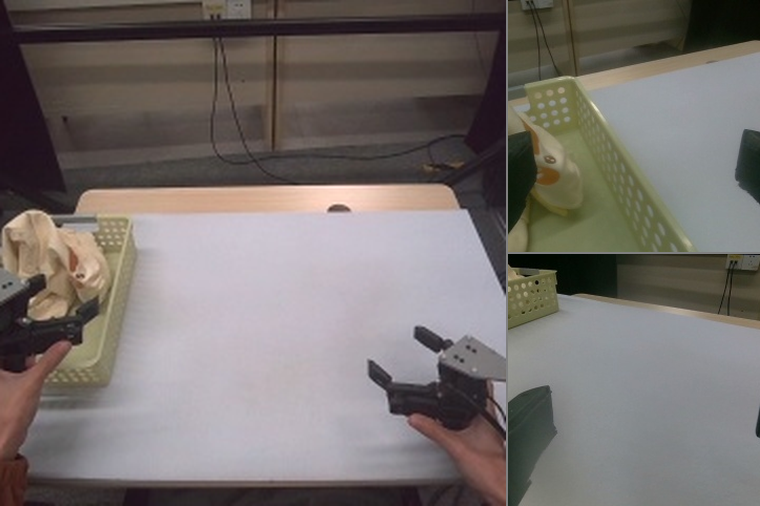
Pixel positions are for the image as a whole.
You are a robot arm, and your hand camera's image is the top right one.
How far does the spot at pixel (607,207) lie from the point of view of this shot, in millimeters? 241
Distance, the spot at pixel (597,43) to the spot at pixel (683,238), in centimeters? 156.3
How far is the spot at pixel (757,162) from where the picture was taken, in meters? 0.086
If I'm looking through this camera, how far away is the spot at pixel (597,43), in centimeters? 154.3
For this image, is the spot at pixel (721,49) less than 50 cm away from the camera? nope
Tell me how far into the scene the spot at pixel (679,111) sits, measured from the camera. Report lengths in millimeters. 387
